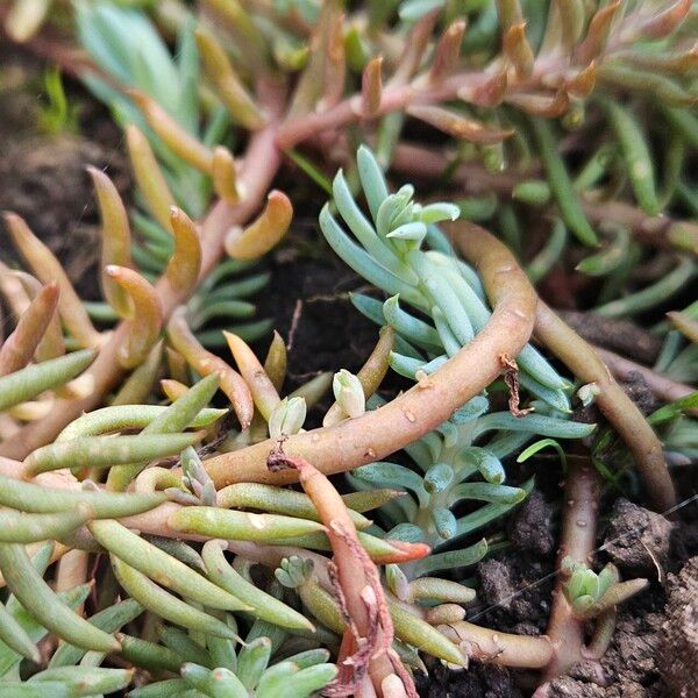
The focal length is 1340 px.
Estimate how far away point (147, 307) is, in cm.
18.7
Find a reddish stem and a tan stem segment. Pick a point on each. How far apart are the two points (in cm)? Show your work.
Reddish stem: at (574, 552), depth ≈ 17.7 cm
Tan stem segment: at (421, 396), depth ≈ 16.4 cm
Offset in the image plane ≈ 3.0 cm
Depth offset = 17.7 − 16.4 = 1.3 cm
Straight-line distance = √(offset in the image plane² + depth offset²) = √(3.0² + 1.3²) = 3.3 cm
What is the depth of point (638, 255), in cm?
20.8
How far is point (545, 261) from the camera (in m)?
0.204
